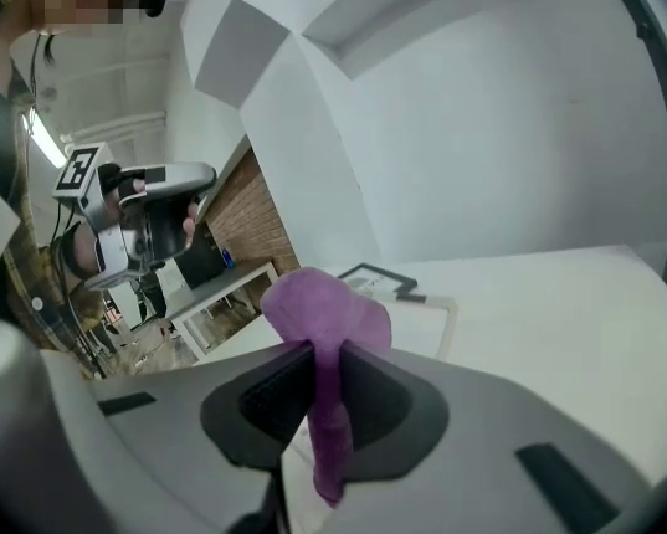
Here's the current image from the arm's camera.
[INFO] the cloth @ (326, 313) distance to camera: 10.5 cm
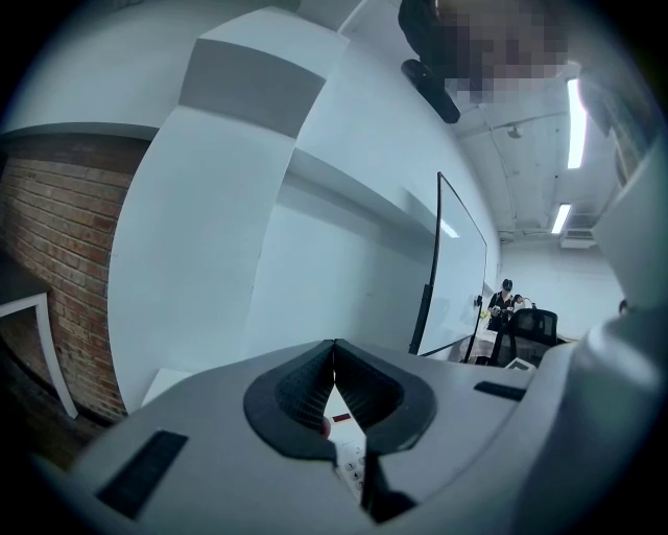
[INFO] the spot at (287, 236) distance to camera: 59.9 cm
